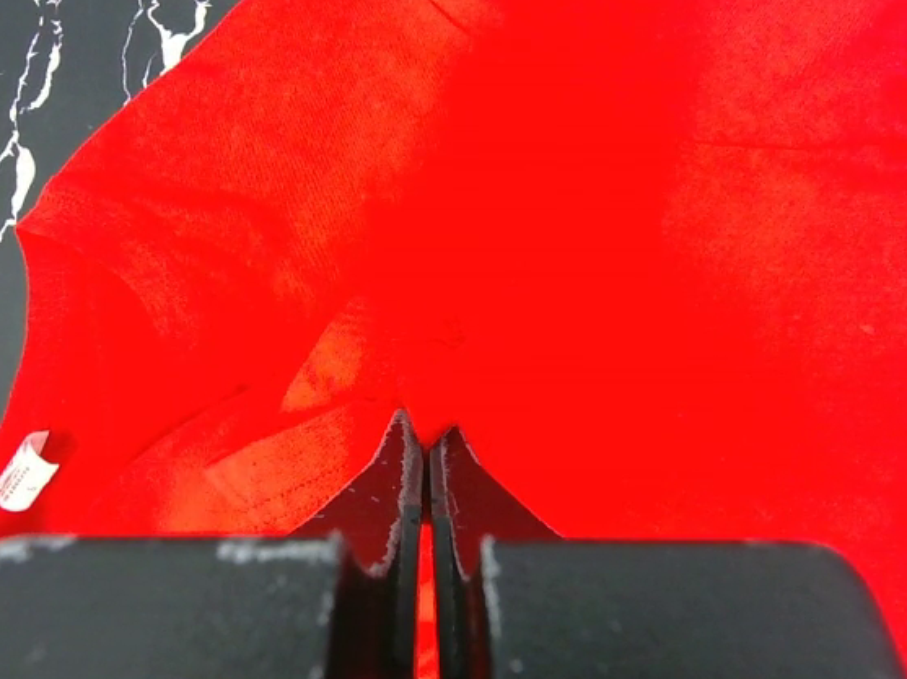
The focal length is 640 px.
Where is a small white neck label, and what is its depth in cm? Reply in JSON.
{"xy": [26, 476], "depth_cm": 23.9}
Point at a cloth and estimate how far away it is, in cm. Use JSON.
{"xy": [601, 209], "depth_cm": 21.0}
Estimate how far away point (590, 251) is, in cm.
21.2
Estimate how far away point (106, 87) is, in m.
0.245
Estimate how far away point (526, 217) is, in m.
0.215
